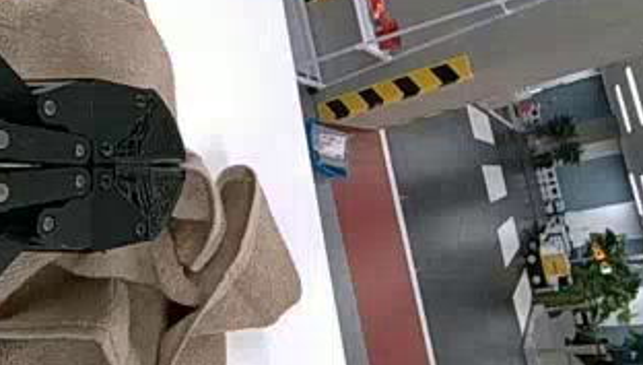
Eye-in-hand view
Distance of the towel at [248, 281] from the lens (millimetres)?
292
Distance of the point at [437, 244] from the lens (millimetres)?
3715
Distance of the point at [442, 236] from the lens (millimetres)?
3847
